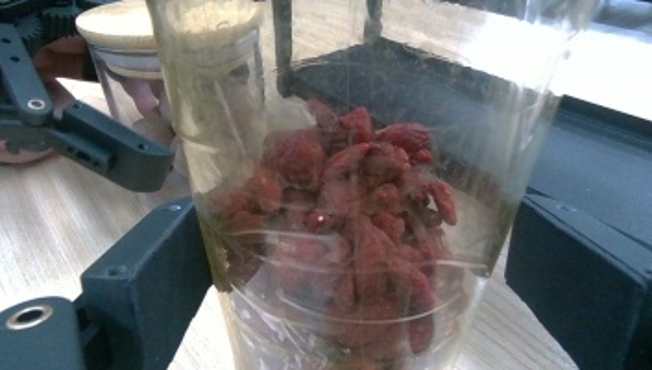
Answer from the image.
<question>Can you tell how far the point at (259,124) is from the camera in cm?</question>
<answer>Approximately 7.0 cm.</answer>
<question>Can you tell how far the point at (357,272) is from the camera in cm?</question>
<answer>Approximately 7.4 cm.</answer>
<question>Can you tell how far the point at (165,309) is from the camera in cm?</question>
<answer>Approximately 7.5 cm.</answer>
<question>Can you tell how far the point at (253,204) is from the camera in cm?</question>
<answer>Approximately 7.5 cm.</answer>
<question>Can you tell how far the point at (518,119) is from the camera in cm?</question>
<answer>Approximately 7.0 cm.</answer>
<question>Can you tell how far the point at (449,322) is from the camera in cm?</question>
<answer>Approximately 8.7 cm.</answer>
<question>How far apart, point to point, are the point at (518,119) and the point at (259,124) in cm?</question>
<answer>That's roughly 4.5 cm.</answer>
